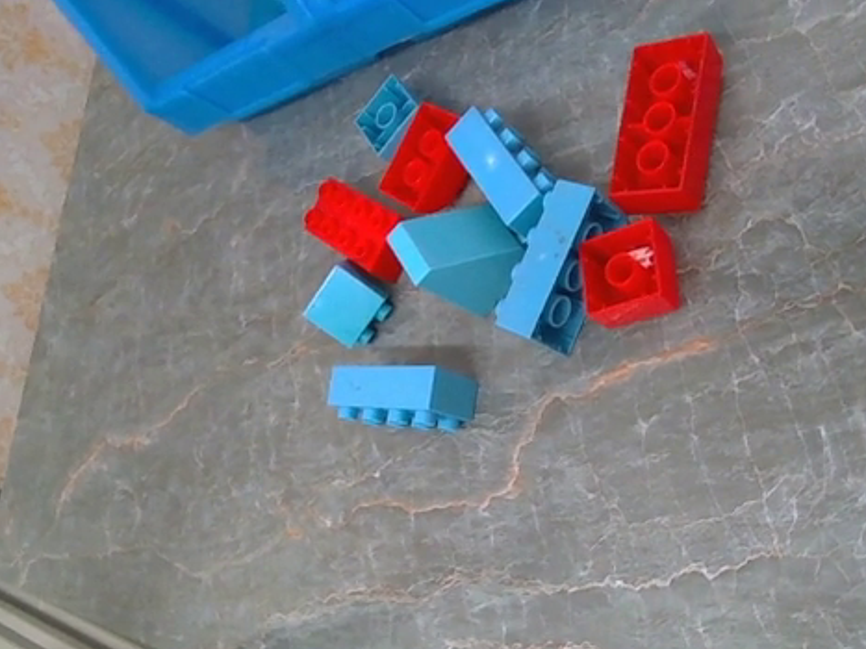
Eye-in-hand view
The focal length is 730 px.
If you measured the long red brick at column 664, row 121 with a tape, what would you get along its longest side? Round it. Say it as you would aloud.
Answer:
Seven centimetres.
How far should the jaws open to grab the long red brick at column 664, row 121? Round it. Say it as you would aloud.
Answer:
Four centimetres.
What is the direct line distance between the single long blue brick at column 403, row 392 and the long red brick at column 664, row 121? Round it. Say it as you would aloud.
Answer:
Fifteen centimetres.
